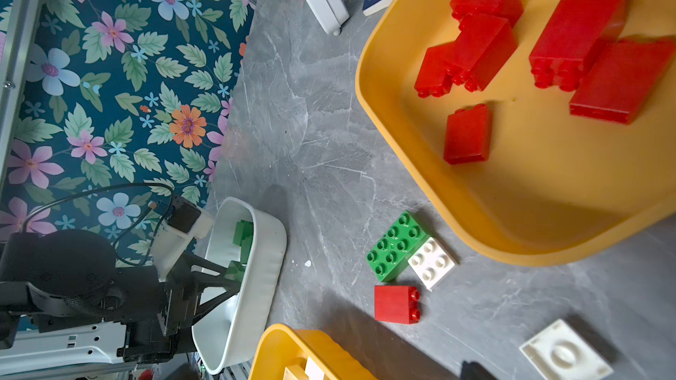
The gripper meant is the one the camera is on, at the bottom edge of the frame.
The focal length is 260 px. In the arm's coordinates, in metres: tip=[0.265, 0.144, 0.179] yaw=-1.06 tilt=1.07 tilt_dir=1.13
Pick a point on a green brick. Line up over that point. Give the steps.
Green brick: at (405, 237)
Going straight down, the gripper lands at: (481, 345)
Offset right in the picture ≈ -0.042 m
Offset up in the picture ≈ 0.088 m
Picture right, in the arm's axes = (cos(yaw), sin(yaw)) = (cos(-1.06), sin(-1.06)) = (0.489, -0.872)
Picture up, in the arm's axes = (-sin(yaw), cos(yaw)) = (0.872, 0.489)
Move = offset right × picture right + offset up × picture up = -0.042 × (0.489, -0.872) + 0.088 × (0.872, 0.489) = (0.056, 0.080) m
Goal = tip + move = (0.265, 0.144) + (0.056, 0.080) = (0.321, 0.224) m
Distance to move = √(0.056² + 0.080²) = 0.098 m
Lined up to begin with (within 0.02 m)? 0.098 ≥ 0.02, so no
